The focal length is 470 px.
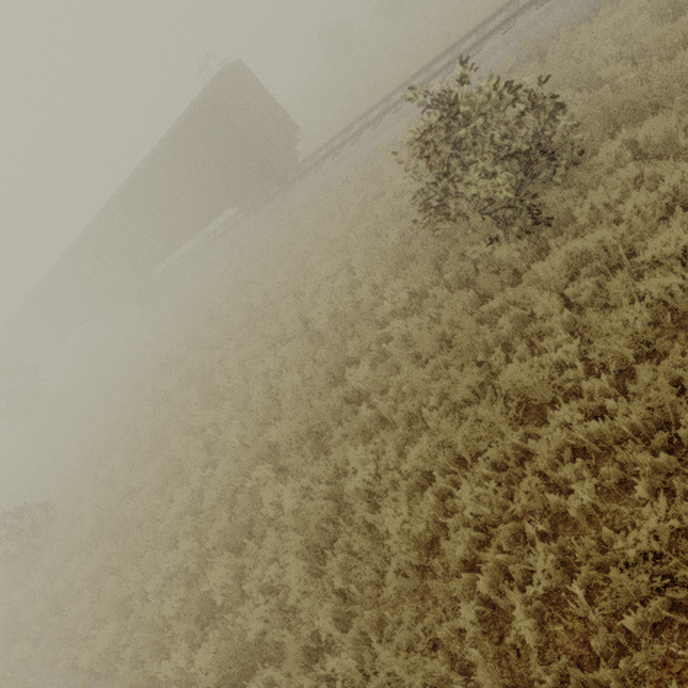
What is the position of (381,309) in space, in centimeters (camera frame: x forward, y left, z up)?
(967, -78, 71)

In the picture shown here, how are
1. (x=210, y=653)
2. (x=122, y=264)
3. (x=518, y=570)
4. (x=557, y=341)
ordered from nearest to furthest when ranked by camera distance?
(x=518, y=570) < (x=557, y=341) < (x=210, y=653) < (x=122, y=264)

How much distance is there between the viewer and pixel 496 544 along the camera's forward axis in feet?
17.0

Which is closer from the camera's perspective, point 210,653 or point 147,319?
point 210,653

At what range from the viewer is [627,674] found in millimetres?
3950

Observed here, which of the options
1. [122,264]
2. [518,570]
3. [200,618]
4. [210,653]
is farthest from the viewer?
[122,264]

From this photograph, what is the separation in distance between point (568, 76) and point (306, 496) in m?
10.1

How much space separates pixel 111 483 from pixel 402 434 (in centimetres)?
1125

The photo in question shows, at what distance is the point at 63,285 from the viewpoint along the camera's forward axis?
30382 mm

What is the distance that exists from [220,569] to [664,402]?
6.79 m

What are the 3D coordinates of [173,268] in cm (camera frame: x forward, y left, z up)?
(2764, 1012, 446)

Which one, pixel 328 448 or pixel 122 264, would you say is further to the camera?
pixel 122 264

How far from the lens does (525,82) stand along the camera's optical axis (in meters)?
7.49

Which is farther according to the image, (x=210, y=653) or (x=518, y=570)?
(x=210, y=653)

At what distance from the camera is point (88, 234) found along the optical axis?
25500 mm

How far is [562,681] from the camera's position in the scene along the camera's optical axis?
4.21 metres

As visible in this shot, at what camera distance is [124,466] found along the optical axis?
14.3 m

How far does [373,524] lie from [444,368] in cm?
265

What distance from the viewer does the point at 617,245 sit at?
6452 mm

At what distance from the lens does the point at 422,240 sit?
10444mm

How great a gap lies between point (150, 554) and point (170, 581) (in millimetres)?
1139

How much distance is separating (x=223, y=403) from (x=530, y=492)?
9379 millimetres

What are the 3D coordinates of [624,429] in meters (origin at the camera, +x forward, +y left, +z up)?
(4.89, -2.95, -0.91)
